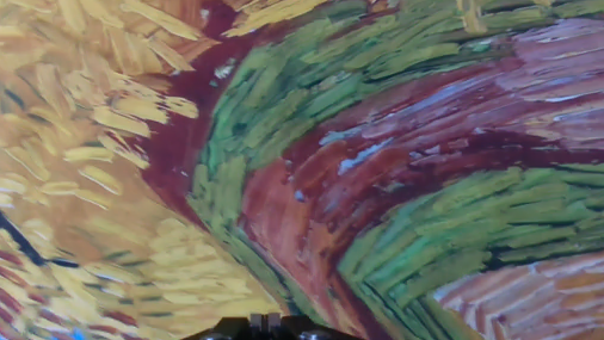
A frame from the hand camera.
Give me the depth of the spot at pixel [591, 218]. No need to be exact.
About 40 centimetres
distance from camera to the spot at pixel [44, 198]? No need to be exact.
About 41 centimetres
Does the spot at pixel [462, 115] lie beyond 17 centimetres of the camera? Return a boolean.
True
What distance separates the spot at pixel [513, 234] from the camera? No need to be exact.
About 40 centimetres
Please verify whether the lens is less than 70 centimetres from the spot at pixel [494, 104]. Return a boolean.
True
